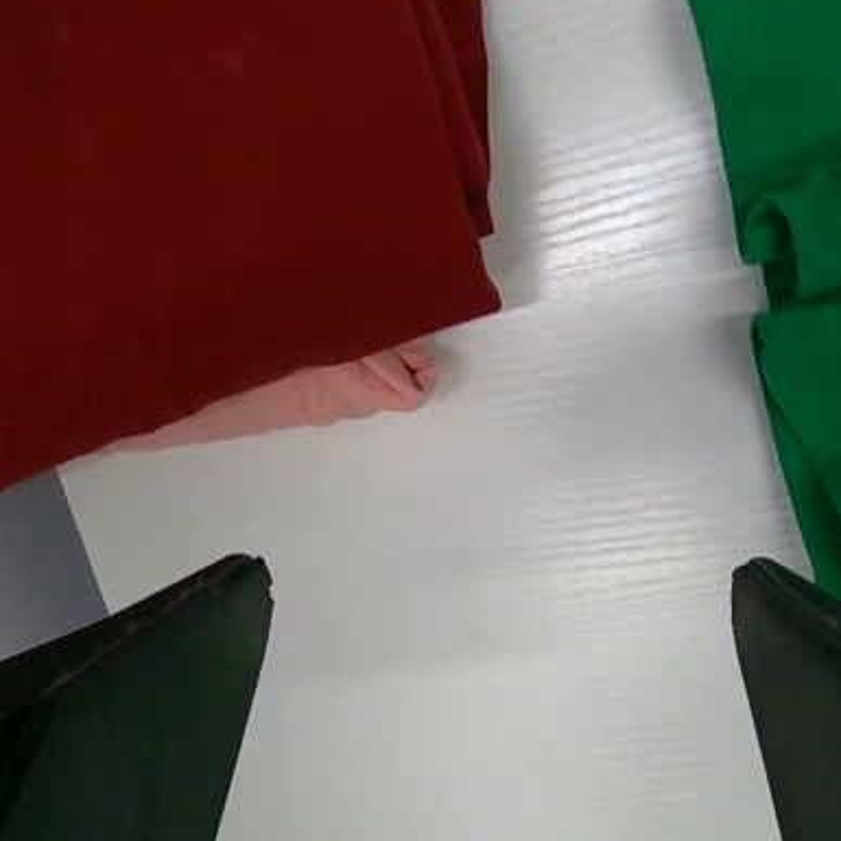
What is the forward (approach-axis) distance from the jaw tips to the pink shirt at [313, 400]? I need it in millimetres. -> Approximately 111 mm.
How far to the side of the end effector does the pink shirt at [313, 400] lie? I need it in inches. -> Looks like 2.5 in left.
